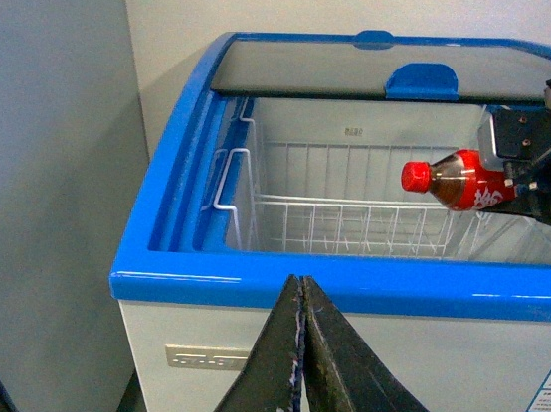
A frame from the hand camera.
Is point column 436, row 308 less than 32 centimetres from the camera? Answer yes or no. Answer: Yes
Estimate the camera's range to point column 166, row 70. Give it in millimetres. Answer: 806 millimetres
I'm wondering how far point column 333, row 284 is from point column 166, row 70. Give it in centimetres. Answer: 69.6 centimetres
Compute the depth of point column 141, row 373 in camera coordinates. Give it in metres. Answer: 0.308 metres
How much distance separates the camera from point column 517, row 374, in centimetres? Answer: 29.4 centimetres
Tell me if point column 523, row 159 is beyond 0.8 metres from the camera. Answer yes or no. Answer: No
